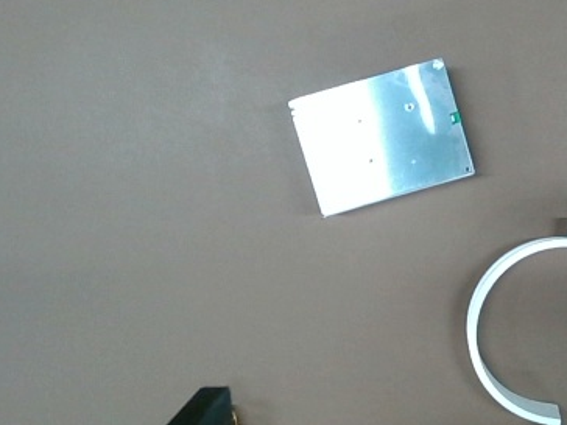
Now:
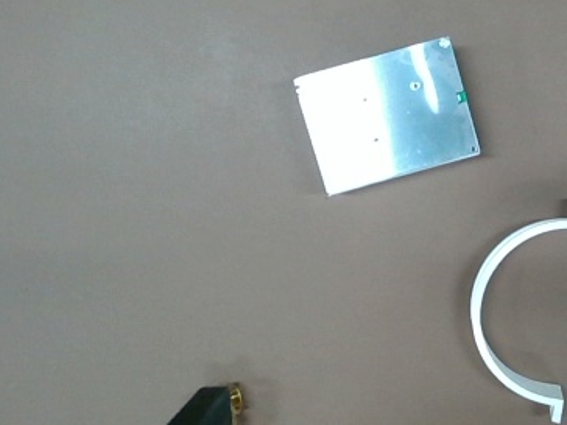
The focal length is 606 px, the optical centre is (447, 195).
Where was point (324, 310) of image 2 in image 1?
[320, 331]
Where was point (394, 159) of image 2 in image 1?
[389, 179]
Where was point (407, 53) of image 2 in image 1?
[401, 75]
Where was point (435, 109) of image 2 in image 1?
[430, 130]
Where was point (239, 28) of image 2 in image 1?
[234, 51]
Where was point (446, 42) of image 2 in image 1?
[439, 64]
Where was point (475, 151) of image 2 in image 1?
[470, 171]
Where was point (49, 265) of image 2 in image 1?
[43, 288]
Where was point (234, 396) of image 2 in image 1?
[229, 419]
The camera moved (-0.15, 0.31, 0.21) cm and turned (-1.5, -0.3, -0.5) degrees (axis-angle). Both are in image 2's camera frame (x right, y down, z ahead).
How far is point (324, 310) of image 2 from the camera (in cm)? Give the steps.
In image 1: (320, 331)
Lens distortion: small
With the camera's turn undone = (320, 331) rotated by (1.5, 0.3, 0.5) degrees = (323, 313)
Parallax in y = 313 − 310 = 3 px, too small to triangulate
Estimated depth ≈ 54.2 cm
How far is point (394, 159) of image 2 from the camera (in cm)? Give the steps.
In image 1: (389, 179)
Lens distortion: small
With the camera's turn undone = (389, 179) rotated by (1.5, 0.3, 0.5) degrees = (392, 163)
Parallax in y = 163 − 159 = 4 px, too small to triangulate
Estimated depth ≈ 49.3 cm
